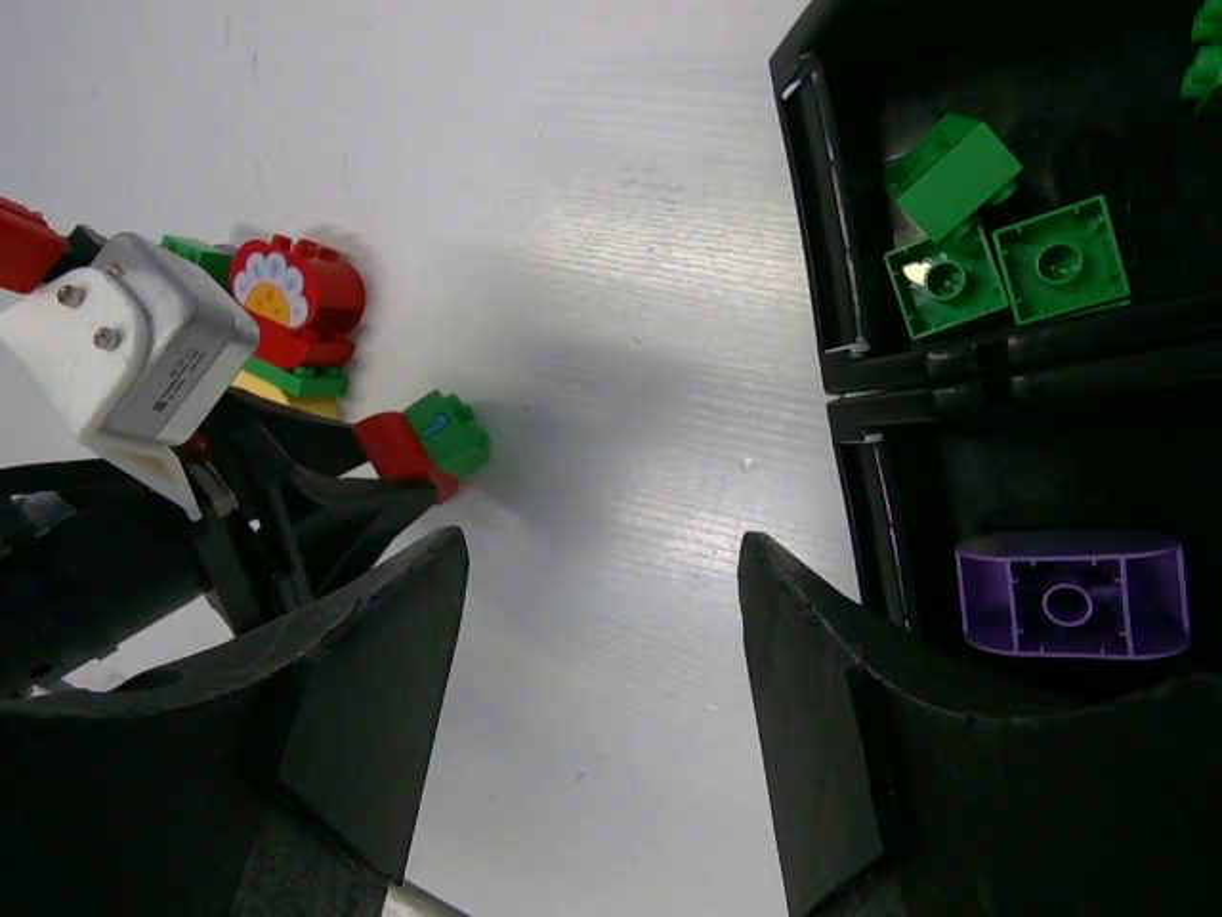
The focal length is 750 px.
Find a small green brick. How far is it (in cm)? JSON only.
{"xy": [1062, 266], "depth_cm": 23.1}
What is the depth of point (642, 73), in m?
0.31
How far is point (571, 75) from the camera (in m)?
0.32
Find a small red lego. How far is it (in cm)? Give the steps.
Pixel: (31, 247)
Edge pixels: (33, 213), (33, 289)
Size in the image = 289 − 213 = 76 px
True size ≈ 1.9 cm
Depth = focal length × true size / size in the image = 750 × 1.9 / 76 = 18.8 cm
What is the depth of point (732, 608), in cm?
31.8
